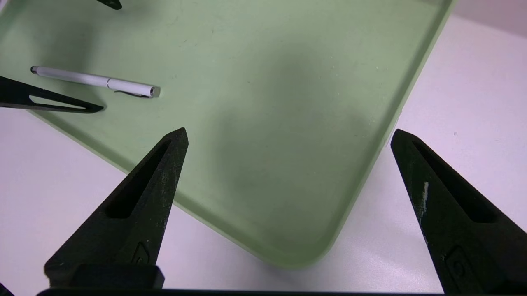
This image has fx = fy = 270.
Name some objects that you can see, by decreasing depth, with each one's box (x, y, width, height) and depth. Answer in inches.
white pen: [30, 66, 131, 32]; 8.9 in
green tray: [0, 0, 453, 268]; 8.2 in

